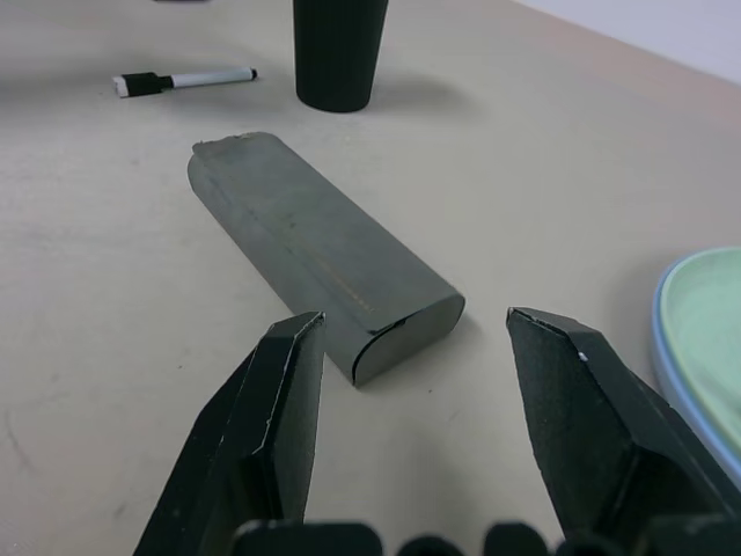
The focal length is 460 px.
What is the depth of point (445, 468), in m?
0.15
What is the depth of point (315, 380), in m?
0.10
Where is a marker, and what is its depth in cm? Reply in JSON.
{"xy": [134, 83], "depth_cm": 32.5}
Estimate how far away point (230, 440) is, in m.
0.06
